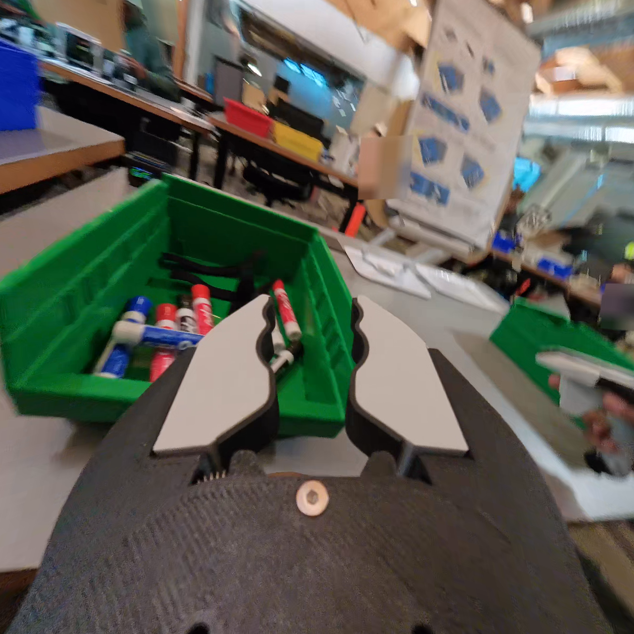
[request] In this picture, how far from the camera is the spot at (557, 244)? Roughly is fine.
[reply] 247cm
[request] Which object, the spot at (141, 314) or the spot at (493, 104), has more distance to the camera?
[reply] the spot at (493, 104)
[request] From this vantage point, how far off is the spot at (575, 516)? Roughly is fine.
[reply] 29cm
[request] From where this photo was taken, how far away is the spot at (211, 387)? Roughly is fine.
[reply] 8cm
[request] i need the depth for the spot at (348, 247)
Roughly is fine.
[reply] 76cm
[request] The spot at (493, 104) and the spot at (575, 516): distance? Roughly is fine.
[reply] 72cm
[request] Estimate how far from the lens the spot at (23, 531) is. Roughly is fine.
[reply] 14cm
